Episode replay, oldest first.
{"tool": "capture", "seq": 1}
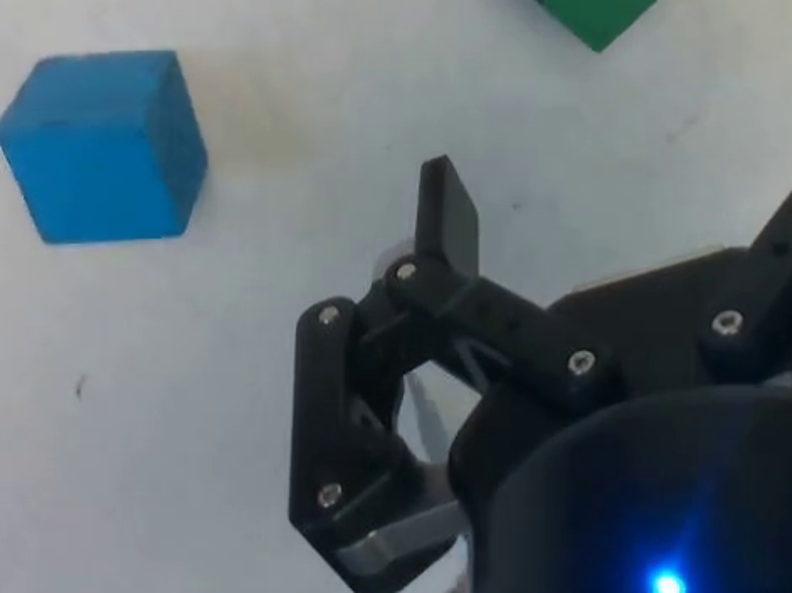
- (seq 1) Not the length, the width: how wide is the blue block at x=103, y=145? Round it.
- about 0.07 metres
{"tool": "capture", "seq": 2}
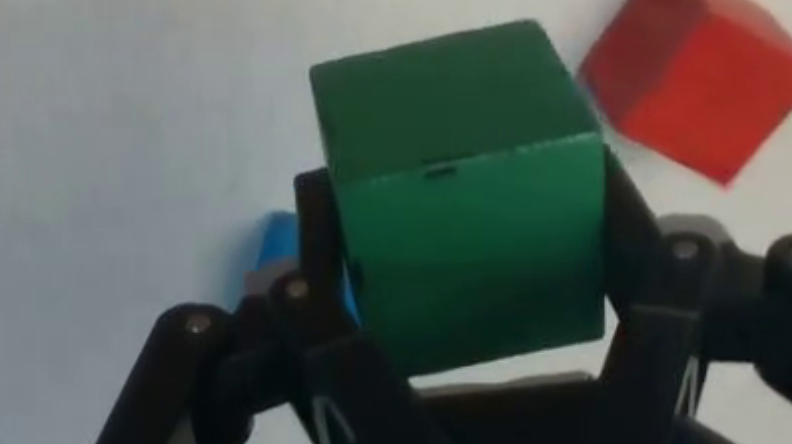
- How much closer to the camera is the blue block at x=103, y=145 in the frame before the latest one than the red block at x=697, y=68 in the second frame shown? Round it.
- 0.05 metres
